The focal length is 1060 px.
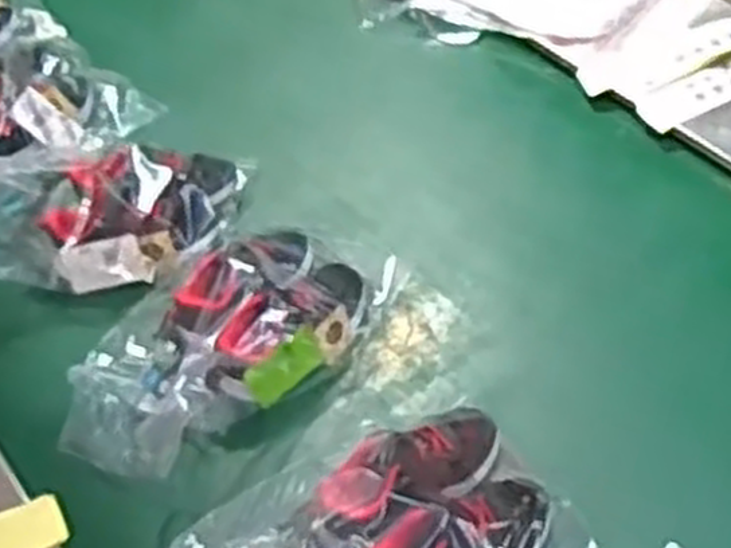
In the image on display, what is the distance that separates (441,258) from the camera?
1.108 metres

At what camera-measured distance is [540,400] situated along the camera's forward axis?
3.235 feet

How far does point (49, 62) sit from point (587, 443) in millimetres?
794

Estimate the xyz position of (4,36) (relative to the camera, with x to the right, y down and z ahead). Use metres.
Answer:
(-0.431, -0.288, 1.434)

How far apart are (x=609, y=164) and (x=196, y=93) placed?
0.522m

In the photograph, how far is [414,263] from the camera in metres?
1.077

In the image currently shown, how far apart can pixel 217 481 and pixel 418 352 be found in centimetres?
21.8

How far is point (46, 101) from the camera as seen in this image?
50.40 inches

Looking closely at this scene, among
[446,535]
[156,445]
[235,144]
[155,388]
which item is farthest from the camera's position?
[235,144]

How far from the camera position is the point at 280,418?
97.4cm

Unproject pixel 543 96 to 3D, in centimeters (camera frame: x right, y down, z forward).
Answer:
(21.5, -21.4, 126.9)

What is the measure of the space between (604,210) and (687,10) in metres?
0.334

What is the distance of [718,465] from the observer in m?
0.922

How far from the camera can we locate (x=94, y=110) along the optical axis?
1308 millimetres

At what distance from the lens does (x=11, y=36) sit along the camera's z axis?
1437 millimetres

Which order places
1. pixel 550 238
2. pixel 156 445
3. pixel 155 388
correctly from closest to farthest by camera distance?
1. pixel 156 445
2. pixel 155 388
3. pixel 550 238

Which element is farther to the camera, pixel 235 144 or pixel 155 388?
pixel 235 144

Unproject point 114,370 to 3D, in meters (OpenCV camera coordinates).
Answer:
(-0.222, 0.090, 1.021)

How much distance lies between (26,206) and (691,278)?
681mm

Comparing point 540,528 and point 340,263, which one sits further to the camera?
point 340,263

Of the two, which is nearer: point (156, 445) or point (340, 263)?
point (156, 445)

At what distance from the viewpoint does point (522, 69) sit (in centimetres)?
130.8

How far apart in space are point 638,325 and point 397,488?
34.0cm
